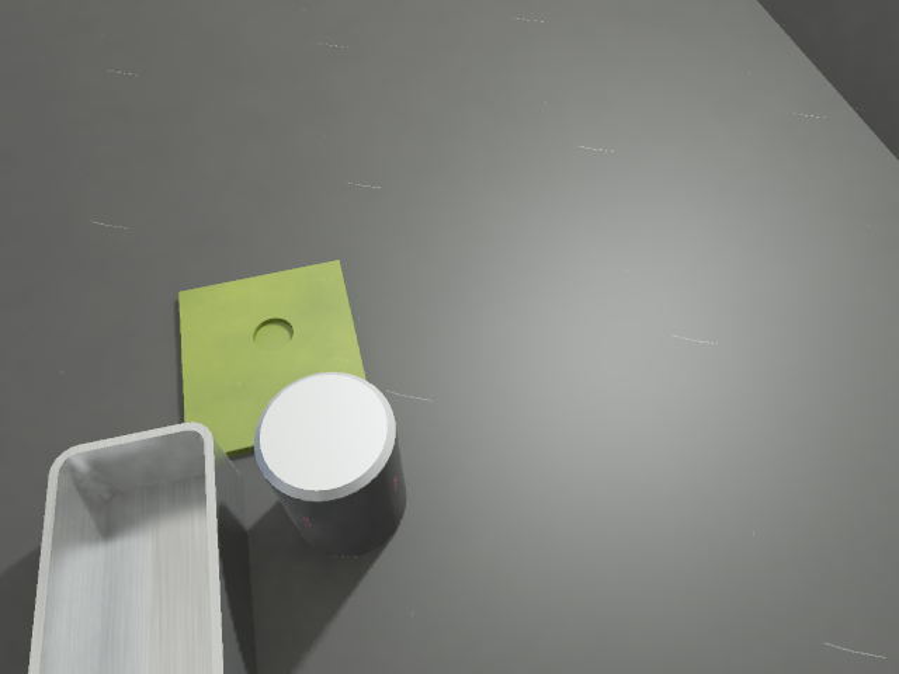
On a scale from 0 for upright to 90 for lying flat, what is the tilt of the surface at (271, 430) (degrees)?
90 degrees.
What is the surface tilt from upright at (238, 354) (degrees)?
90 degrees.
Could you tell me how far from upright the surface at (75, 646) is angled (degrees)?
0 degrees.
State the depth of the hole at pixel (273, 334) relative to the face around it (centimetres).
0.6 cm.
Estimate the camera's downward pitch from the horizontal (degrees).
56 degrees.
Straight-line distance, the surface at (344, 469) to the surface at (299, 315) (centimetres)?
20.6 cm.
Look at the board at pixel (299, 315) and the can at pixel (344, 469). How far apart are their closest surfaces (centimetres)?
1.6 cm.
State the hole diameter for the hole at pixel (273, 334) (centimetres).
3.0 cm.
